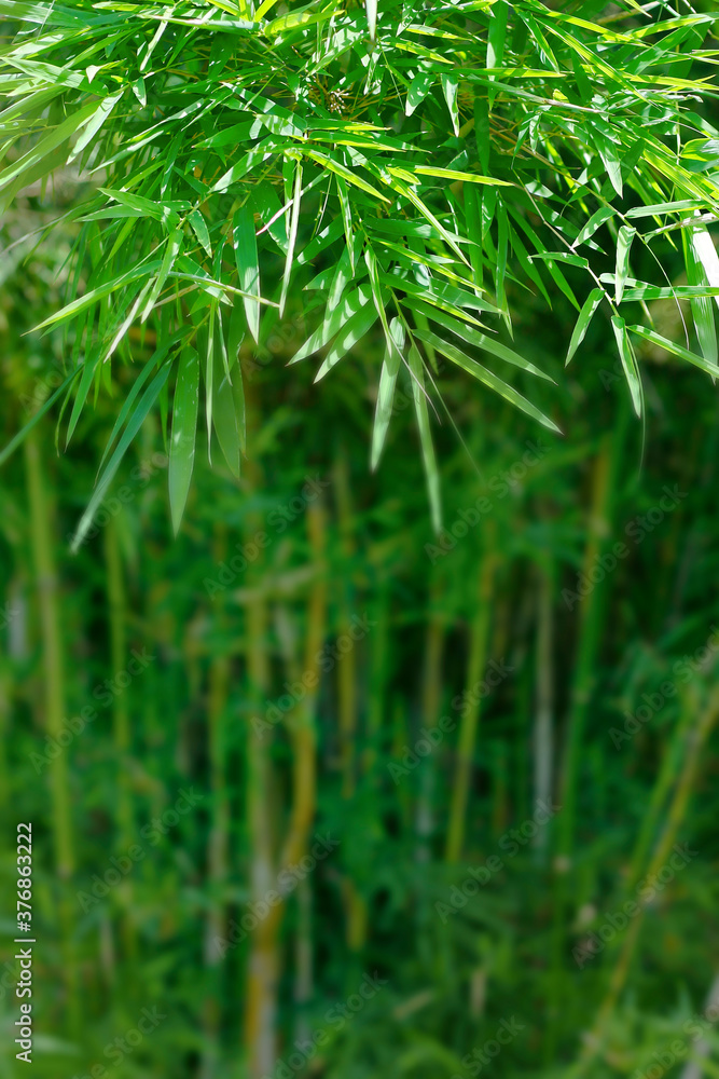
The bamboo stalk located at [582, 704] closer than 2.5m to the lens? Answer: No.
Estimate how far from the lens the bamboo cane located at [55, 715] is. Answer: 4.71m, roughly.
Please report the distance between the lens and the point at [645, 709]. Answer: The depth is 4.75m.
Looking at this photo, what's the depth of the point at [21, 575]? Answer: Around 4.78m.
